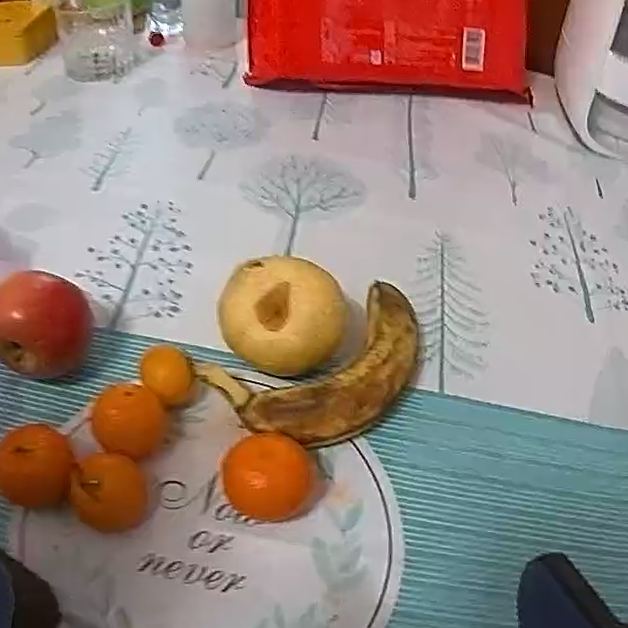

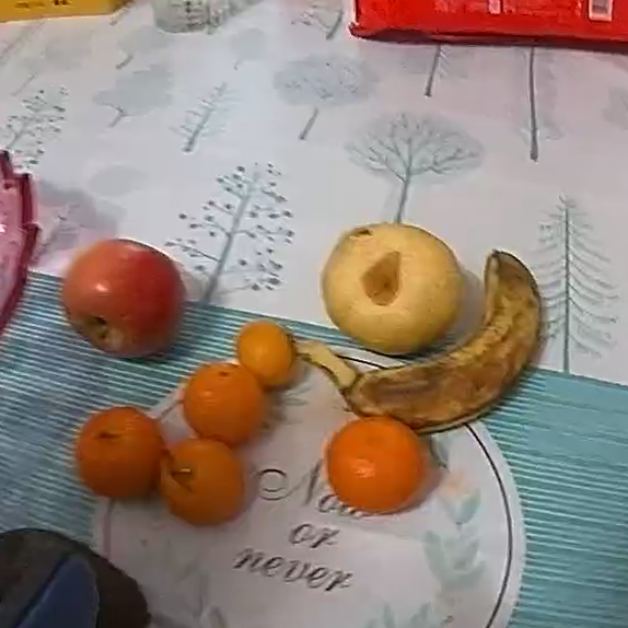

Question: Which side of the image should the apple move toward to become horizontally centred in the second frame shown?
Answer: Right.

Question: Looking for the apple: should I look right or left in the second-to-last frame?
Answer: Left.

